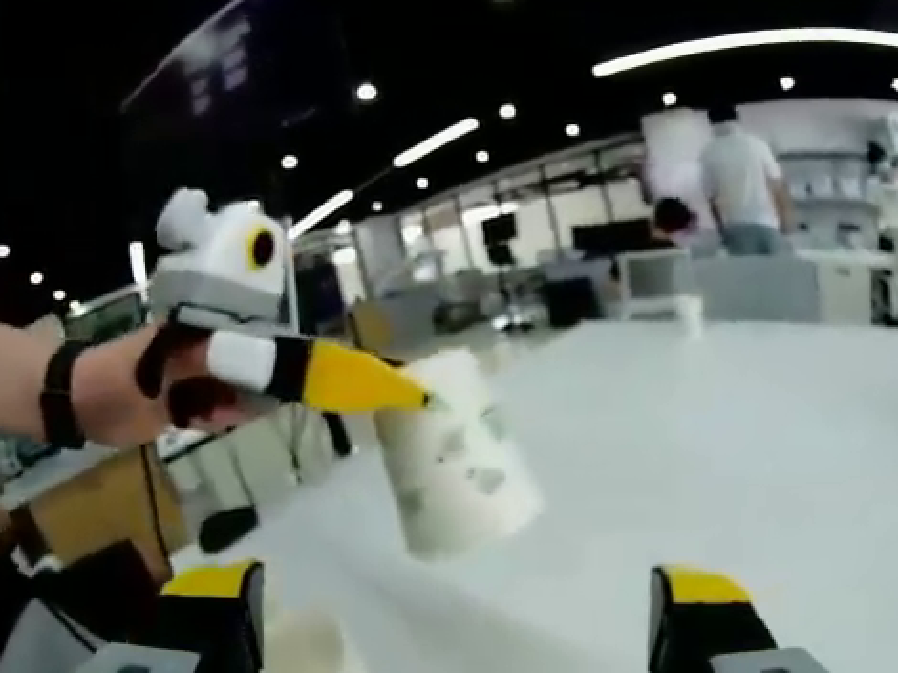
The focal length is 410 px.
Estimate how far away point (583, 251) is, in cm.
459.2
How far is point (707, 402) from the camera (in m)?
0.518
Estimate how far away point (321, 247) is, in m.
5.145
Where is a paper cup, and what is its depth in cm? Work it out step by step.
Position in the image: (457, 455)
Edge pixels: (411, 364), (482, 541)
Span in the image = sqrt((482 - 411)**2 + (541 - 364)**2) = 191 px
Physical span ~ 8.2 cm
Depth = focal length * physical span / span in the image = 410 * 8.2 / 191 = 17.6 cm
